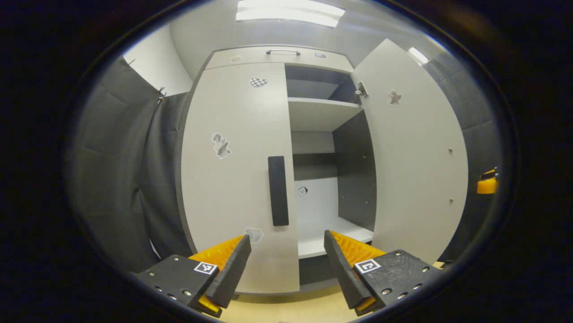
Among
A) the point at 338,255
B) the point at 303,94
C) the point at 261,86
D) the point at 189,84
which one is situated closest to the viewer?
the point at 338,255

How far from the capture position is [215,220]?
0.882ft

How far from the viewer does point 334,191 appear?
625mm

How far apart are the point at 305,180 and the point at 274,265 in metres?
0.411

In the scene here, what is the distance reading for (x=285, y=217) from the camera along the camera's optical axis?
25.3cm

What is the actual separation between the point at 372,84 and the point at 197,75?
52.5cm

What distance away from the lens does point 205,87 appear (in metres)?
0.304

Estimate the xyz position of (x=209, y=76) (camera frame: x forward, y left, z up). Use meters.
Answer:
(0.311, 0.231, 0.301)

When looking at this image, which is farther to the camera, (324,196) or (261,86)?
(324,196)

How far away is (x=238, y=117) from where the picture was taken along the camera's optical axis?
0.303 metres

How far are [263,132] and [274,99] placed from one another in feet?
0.346

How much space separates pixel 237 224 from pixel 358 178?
0.418m

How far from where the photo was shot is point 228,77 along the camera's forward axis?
0.316 meters

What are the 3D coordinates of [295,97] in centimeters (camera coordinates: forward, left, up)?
(59.7, -4.4, 35.2)

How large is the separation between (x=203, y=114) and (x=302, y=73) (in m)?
0.364

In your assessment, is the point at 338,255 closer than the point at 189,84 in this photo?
Yes

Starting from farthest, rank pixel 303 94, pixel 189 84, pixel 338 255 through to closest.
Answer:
pixel 189 84 → pixel 303 94 → pixel 338 255

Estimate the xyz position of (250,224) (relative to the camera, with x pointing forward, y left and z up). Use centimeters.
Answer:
(28.0, 7.6, -14.7)

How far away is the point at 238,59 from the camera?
1.092 feet

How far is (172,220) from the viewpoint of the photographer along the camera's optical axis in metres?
0.638

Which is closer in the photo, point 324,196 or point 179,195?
point 179,195

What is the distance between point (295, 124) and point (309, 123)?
0.055 metres

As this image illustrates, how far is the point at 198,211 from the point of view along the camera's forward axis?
0.265 meters
